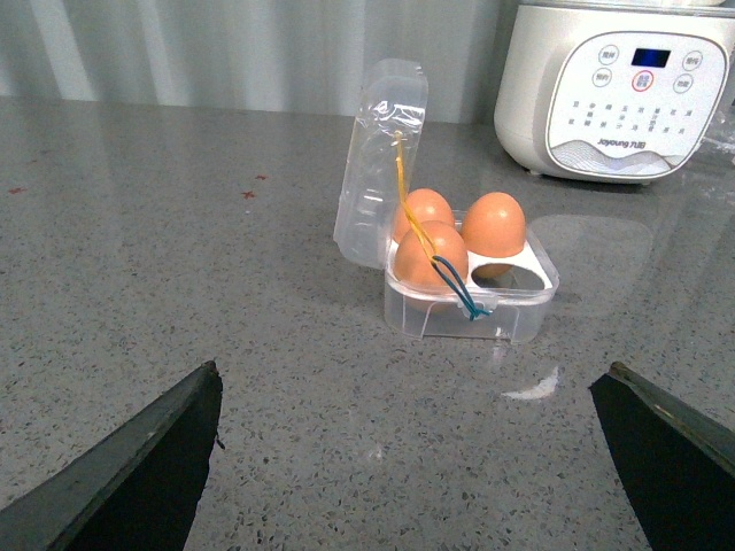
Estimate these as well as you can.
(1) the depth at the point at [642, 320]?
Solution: Its depth is about 294 millimeters.
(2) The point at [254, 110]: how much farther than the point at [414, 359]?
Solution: By about 490 millimeters.
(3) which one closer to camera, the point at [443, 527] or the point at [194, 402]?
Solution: Going with the point at [194, 402].
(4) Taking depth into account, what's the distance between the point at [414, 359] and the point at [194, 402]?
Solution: Looks like 177 millimeters.
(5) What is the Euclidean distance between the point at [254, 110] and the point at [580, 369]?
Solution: Somewhere around 660 millimeters.
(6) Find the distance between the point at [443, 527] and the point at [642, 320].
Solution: ~204 millimeters
